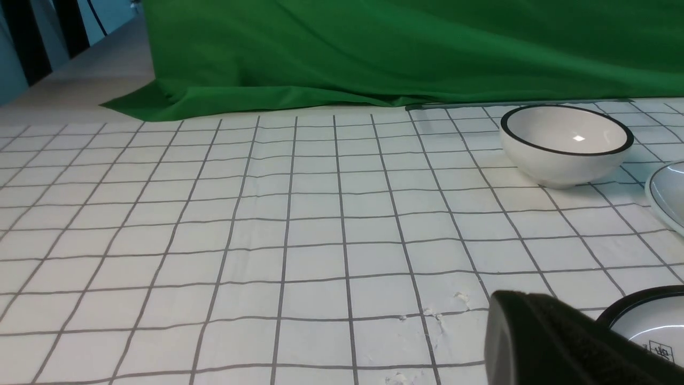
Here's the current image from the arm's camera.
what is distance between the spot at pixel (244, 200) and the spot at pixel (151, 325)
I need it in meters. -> Close to 0.157 m.
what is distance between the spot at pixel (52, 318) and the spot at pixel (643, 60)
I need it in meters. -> Close to 0.706 m.
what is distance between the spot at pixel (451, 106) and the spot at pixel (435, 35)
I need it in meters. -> Close to 0.092 m.
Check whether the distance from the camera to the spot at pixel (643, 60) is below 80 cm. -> yes
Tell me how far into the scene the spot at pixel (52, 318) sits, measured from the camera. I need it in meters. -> Estimated at 0.325 m.
